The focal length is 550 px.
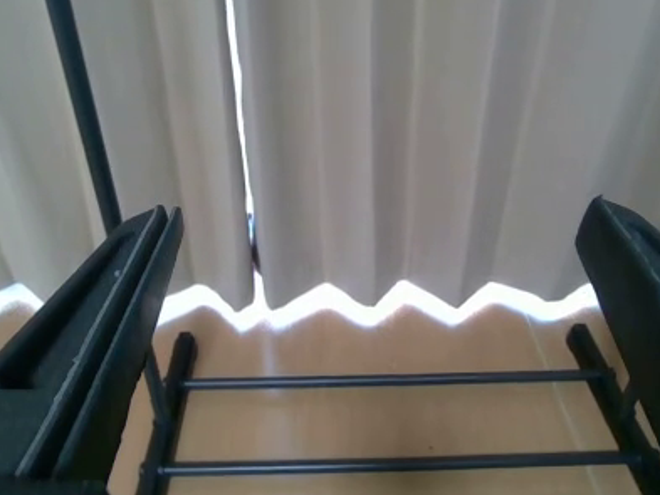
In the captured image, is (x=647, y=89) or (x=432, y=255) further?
(x=432, y=255)

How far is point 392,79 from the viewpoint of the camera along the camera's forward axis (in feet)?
2.725

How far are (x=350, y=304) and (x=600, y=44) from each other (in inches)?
24.50

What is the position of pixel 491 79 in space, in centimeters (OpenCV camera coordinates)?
(24.0, -25.4, 82.3)

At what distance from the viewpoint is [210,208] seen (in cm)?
98.6

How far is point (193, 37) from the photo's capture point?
808 mm

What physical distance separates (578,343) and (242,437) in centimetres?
62.6

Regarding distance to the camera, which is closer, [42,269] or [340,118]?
[340,118]

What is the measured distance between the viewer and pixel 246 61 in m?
0.801

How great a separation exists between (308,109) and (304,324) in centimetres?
41.2

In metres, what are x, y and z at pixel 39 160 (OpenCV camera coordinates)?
(-0.499, -0.150, 0.934)

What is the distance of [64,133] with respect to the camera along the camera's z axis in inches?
35.79

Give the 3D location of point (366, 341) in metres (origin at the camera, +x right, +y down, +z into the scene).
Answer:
(0.065, 0.175, 1.026)

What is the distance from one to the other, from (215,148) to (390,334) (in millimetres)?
465

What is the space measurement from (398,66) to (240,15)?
0.787 ft

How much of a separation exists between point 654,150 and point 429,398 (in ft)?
1.817

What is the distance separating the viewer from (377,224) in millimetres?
980

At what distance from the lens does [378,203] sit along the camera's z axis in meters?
0.955

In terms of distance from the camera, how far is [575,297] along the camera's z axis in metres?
1.082

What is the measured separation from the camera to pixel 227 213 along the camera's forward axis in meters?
0.972

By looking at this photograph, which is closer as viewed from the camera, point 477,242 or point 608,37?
point 608,37
